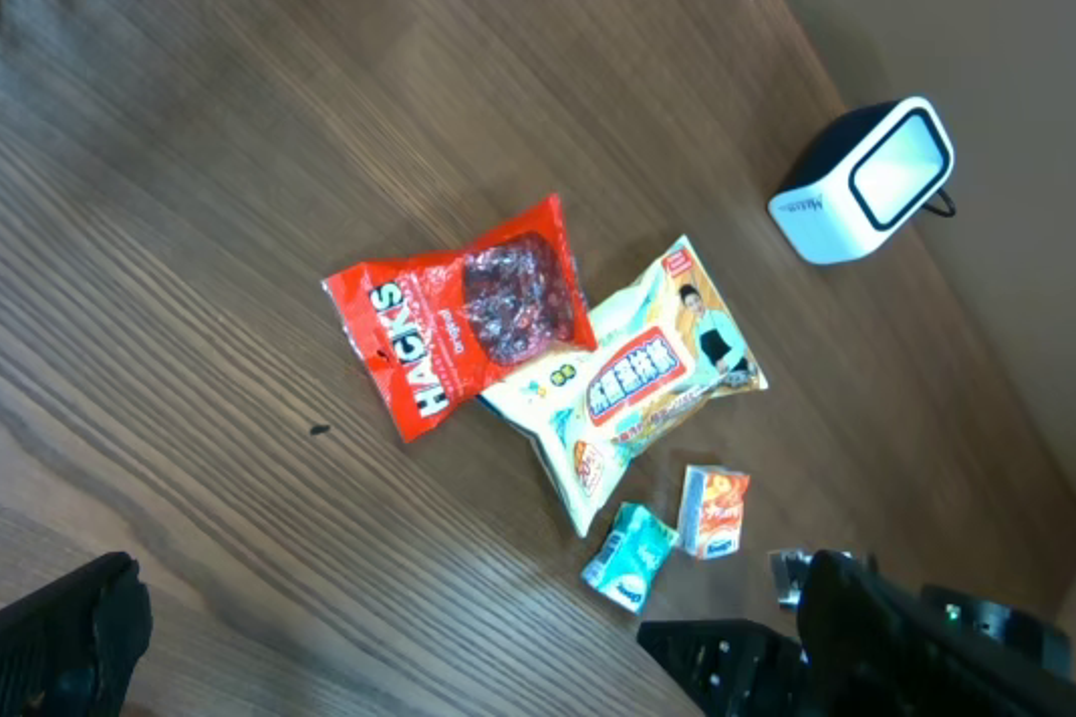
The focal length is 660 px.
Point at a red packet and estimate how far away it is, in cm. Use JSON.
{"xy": [454, 315], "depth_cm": 41.0}
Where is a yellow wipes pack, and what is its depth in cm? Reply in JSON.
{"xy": [597, 401], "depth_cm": 47.1}
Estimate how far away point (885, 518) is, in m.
0.688
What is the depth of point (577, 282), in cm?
45.0
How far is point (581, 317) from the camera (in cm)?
44.6
